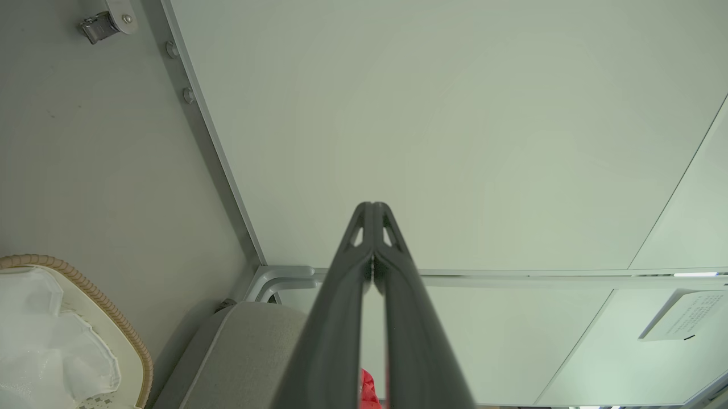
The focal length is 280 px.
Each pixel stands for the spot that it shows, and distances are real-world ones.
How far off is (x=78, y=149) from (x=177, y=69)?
0.881 ft

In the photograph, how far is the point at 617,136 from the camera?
544 millimetres

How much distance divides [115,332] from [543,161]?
2.650 ft

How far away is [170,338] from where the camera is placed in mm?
556

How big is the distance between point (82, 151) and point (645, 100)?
3.068 ft

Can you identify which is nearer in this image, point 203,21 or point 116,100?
point 116,100

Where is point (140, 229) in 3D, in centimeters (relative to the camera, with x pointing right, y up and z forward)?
(-39.9, -2.3, 48.4)

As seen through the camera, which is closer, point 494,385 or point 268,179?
point 268,179

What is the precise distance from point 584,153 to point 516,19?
0.313 meters

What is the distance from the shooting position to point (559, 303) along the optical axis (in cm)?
84.6

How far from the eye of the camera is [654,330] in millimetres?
848

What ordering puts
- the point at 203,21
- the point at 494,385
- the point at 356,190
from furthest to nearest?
the point at 494,385, the point at 356,190, the point at 203,21

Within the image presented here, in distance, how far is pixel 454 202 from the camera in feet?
2.299

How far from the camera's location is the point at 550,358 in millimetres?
1034

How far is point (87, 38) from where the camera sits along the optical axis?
1.182 ft

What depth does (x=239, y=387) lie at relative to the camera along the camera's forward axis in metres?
0.532

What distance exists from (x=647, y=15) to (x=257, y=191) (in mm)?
860

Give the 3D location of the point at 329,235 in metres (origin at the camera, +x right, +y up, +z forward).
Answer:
(-0.105, -0.054, 0.821)

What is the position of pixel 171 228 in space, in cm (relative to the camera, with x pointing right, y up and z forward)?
(-39.2, -2.4, 55.7)

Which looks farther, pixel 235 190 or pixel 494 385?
pixel 494 385

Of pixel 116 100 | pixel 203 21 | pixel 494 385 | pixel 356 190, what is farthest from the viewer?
pixel 494 385

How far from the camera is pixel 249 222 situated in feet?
2.690

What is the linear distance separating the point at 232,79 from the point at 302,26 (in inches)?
7.53
